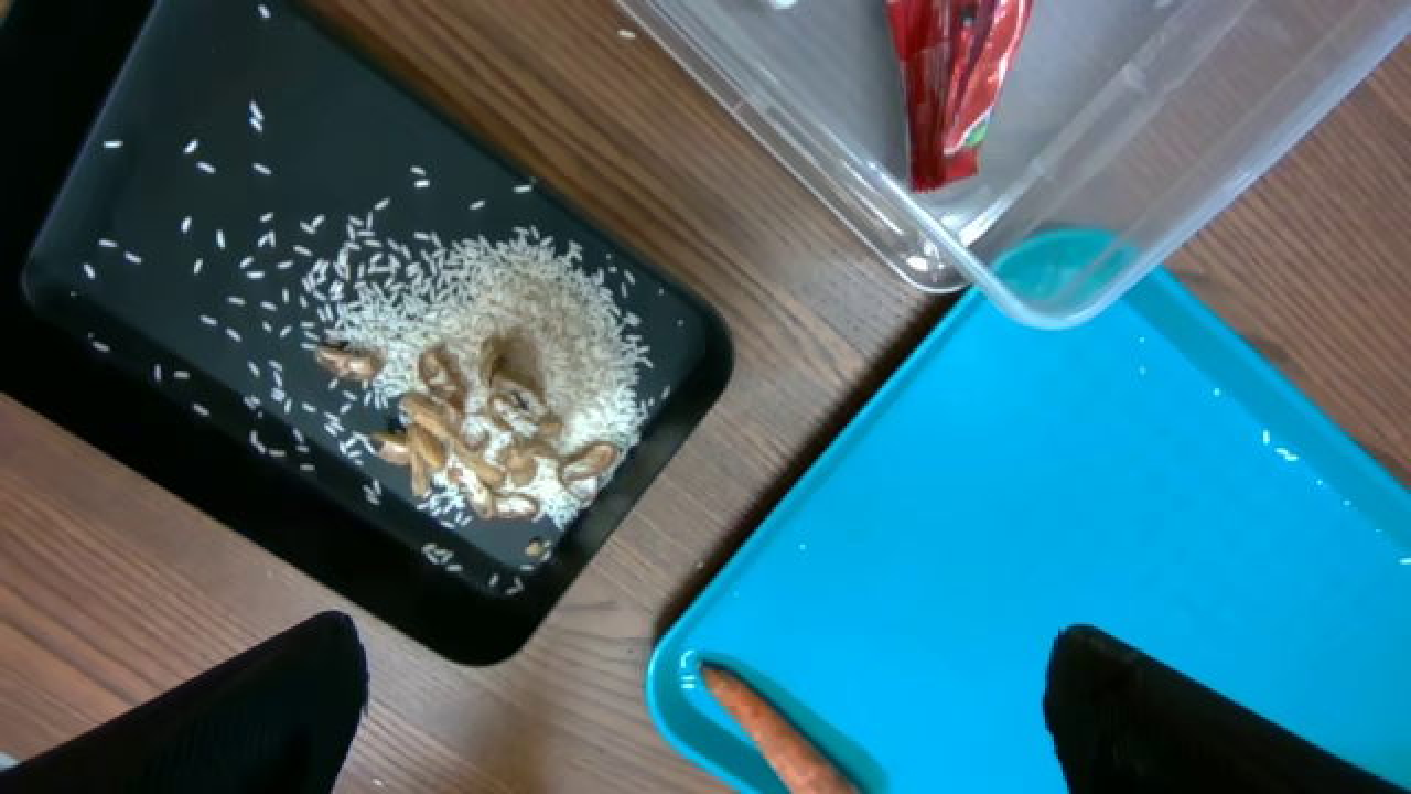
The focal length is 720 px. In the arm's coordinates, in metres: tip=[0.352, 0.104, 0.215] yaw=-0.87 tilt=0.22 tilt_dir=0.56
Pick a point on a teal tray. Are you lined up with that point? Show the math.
Teal tray: at (1085, 475)
Where the gripper would land: (689, 355)
Error right in the picture ≈ 0.180 m
Error up in the picture ≈ -0.053 m
Picture right, in the arm's axes = (cos(yaw), sin(yaw)) = (cos(-0.87), sin(-0.87)) = (0.645, -0.764)
Picture up, in the arm's axes = (-sin(yaw), cos(yaw)) = (0.764, 0.645)
Move = error right * picture right + error up * picture up = 0.180 * (0.645, -0.764) + (-0.053) * (0.764, 0.645) = (0.076, -0.172) m
New position = tip + move = (0.352, 0.104) + (0.076, -0.172) = (0.428, -0.068) m
Distance to move = sqrt(0.076^2 + (-0.172)^2) = 0.188 m
Lined up (within 0.02 m)? 0.188 >= 0.02, so no
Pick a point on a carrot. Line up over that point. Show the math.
Carrot: at (772, 737)
Where the gripper would land: (689, 355)
Error right in the picture ≈ 0.041 m
Error up in the picture ≈ -0.181 m
Picture right, in the arm's axes = (cos(yaw), sin(yaw)) = (cos(-0.87), sin(-0.87)) = (0.645, -0.764)
Picture up, in the arm's axes = (-sin(yaw), cos(yaw)) = (0.764, 0.645)
Move = error right * picture right + error up * picture up = 0.041 * (0.645, -0.764) + (-0.181) * (0.764, 0.645) = (-0.112, -0.148) m
New position = tip + move = (0.352, 0.104) + (-0.112, -0.148) = (0.240, -0.044) m
Distance to move = sqrt((-0.112)^2 + (-0.148)^2) = 0.186 m
Lined up already (within 0.02 m)? 0.186 >= 0.02, so no
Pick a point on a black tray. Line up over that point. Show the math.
Black tray: at (139, 73)
Where the gripper would land: (689, 355)
Error right in the picture ≈ -0.214 m
Error up in the picture ≈ 0.109 m
Picture right, in the arm's axes = (cos(yaw), sin(yaw)) = (cos(-0.87), sin(-0.87)) = (0.645, -0.764)
Picture up, in the arm's axes = (-sin(yaw), cos(yaw)) = (0.764, 0.645)
Move = error right * picture right + error up * picture up = -0.214 * (0.645, -0.764) + 0.109 * (0.764, 0.645) = (-0.055, 0.234) m
New position = tip + move = (0.352, 0.104) + (-0.055, 0.234) = (0.297, 0.338) m
Distance to move = sqrt((-0.055)^2 + 0.234^2) = 0.240 m
Lined up already (within 0.02 m)? 0.240 >= 0.02, so no
